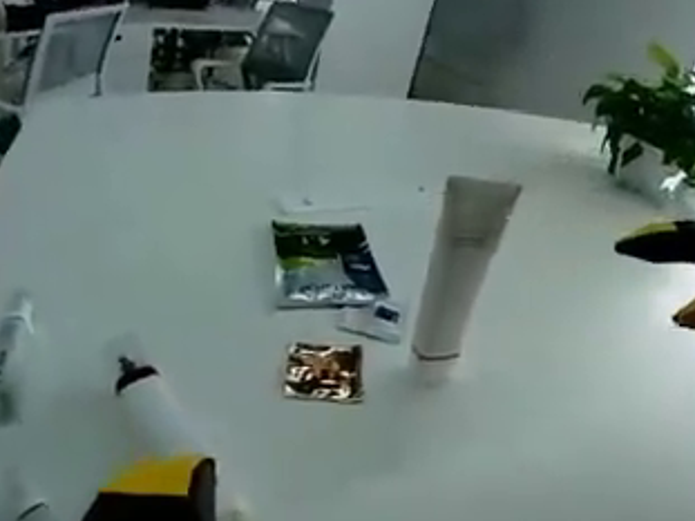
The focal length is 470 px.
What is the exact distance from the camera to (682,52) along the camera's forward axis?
190.5 centimetres

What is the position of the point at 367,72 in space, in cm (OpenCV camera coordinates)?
(8.5, -124.5, 299.1)

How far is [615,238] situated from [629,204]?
24.5cm

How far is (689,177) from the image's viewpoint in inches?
35.96

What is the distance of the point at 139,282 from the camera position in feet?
1.477

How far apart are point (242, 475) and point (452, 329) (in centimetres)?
19.3

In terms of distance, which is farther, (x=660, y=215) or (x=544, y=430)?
(x=660, y=215)

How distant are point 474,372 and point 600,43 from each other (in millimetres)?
2783

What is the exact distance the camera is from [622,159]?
953mm

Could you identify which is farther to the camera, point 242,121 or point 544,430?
point 242,121

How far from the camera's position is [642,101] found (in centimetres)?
88.7

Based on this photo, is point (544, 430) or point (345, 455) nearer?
point (345, 455)

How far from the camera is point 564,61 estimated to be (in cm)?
261.2

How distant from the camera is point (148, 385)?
30.8cm

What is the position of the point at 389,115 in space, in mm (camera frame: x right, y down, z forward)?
(91, -344, 1086)

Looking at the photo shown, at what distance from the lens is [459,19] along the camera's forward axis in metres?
3.359

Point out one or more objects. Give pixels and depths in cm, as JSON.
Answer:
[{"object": "small white packet", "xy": [378, 316], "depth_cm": 45.8}, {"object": "dark cap", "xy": [139, 383], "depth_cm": 30.6}, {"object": "gold sachet", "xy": [322, 372], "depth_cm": 39.0}, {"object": "tabletop", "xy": [497, 479], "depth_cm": 31.2}, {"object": "tall white tube", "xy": [461, 269], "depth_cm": 32.7}, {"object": "potted plant", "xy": [660, 124], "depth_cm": 86.0}]

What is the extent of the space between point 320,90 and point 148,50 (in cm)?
123.3
